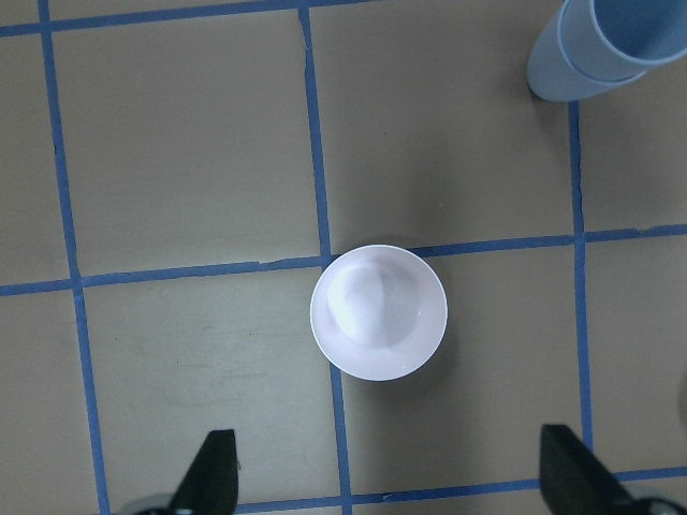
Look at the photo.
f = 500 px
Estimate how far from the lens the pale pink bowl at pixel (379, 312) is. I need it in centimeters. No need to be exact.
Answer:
47
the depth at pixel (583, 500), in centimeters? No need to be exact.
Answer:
11
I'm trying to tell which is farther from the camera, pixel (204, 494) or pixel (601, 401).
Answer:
pixel (601, 401)
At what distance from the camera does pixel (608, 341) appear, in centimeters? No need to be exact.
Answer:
48
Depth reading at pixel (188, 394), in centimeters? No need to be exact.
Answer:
49
